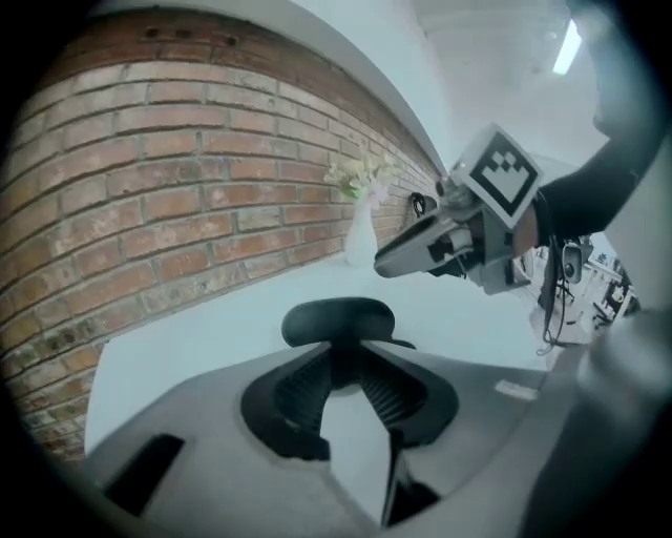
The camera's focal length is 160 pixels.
Does pixel [244, 156] sit beyond the 200 millimetres mark from the camera? Return a boolean. True
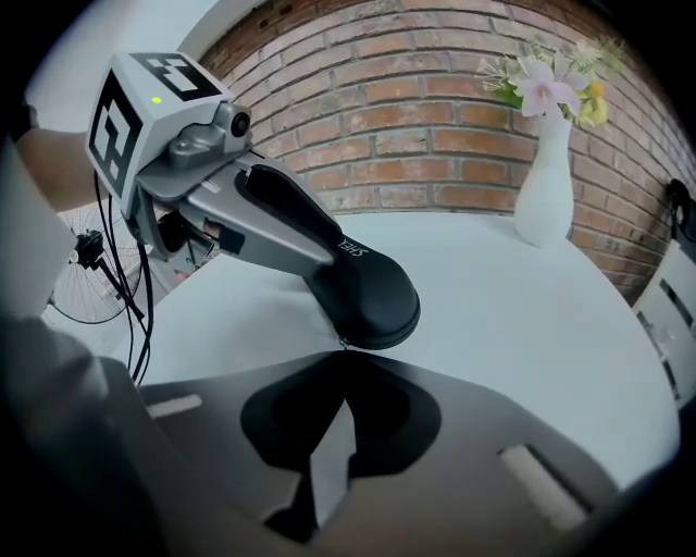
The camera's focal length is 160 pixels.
Does the case at [365, 288] sit beyond the 200 millimetres mark from the camera? Return a boolean. False
